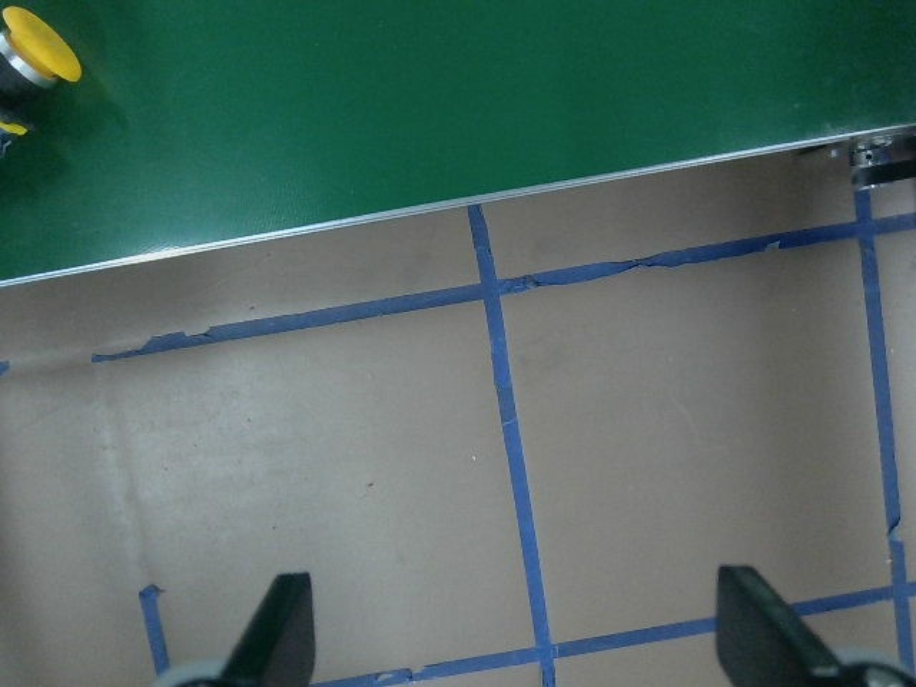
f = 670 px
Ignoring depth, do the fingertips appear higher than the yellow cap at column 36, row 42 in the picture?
No.
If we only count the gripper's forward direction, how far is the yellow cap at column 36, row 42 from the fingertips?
170 mm or so.
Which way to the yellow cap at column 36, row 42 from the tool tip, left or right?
Left, judging by the image.
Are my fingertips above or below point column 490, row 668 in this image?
The fingertips appear above point column 490, row 668 in the image.
